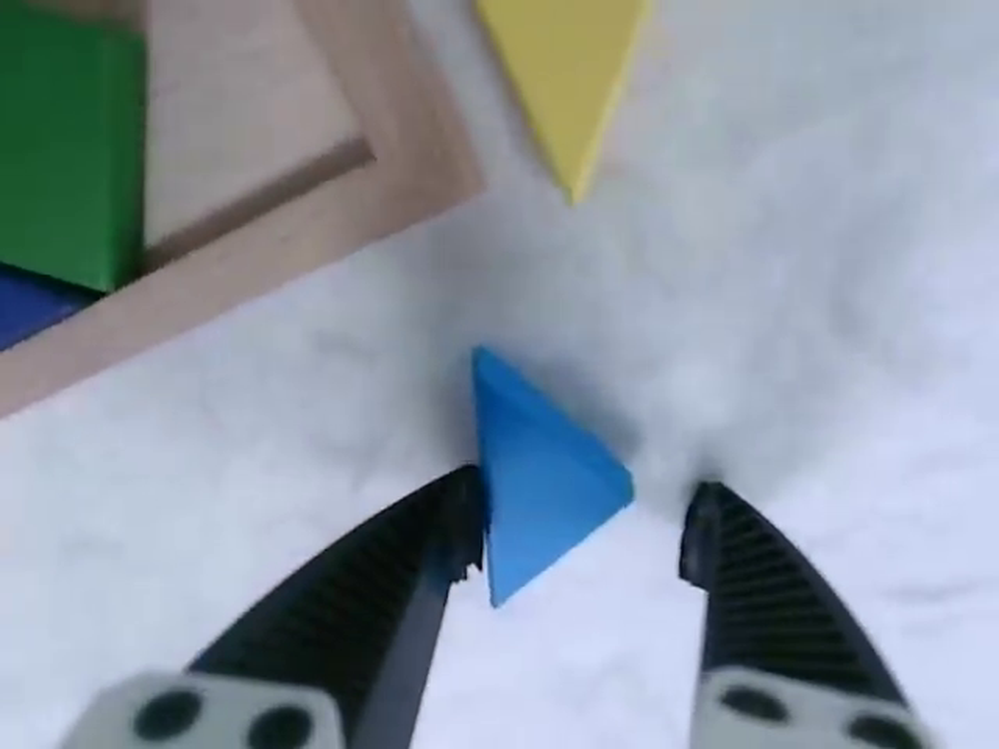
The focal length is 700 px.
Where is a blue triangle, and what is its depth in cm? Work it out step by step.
Location: (540, 468)
Endpoints: (482, 478), (624, 466)
Size in the image = √((624 − 482)² + (478 − 466)²) = 143 px
True size ≈ 2.3 cm
Distance from the camera = focal length × true size ÷ size in the image = 700 × 2.3 ÷ 143 = 11.3 cm
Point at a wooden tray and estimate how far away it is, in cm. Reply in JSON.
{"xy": [398, 149], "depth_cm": 8.9}
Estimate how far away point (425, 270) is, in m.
0.105
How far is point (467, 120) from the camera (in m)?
0.094
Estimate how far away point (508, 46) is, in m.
0.081
